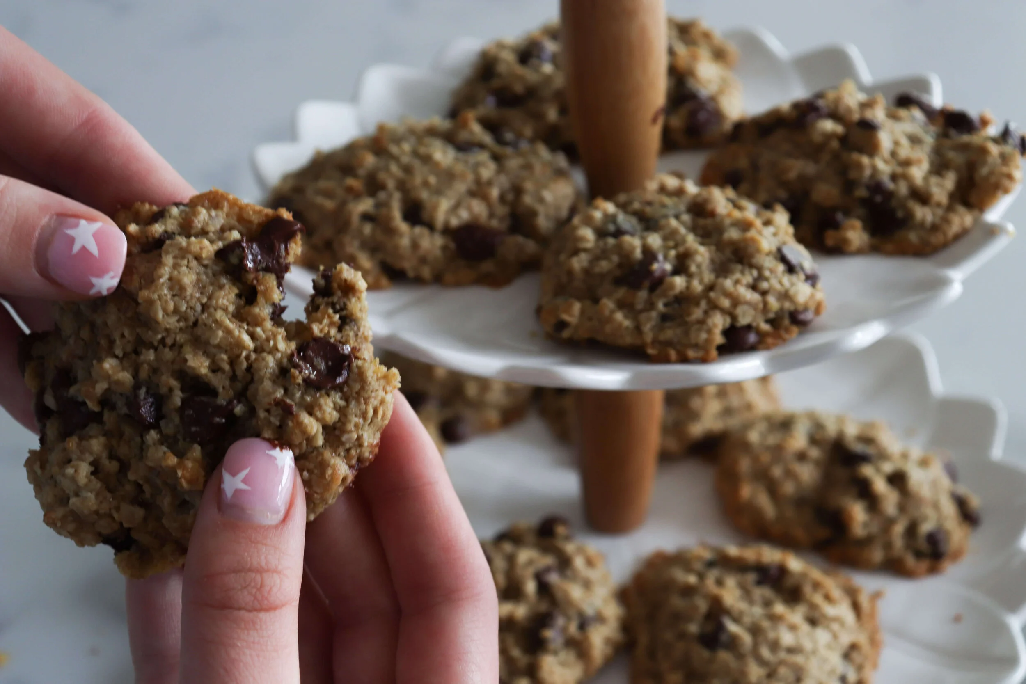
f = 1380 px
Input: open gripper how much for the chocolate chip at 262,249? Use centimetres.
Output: 1.0 centimeters
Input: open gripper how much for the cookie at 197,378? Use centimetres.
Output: 7.7 centimeters
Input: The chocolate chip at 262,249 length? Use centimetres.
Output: 1.7 centimeters
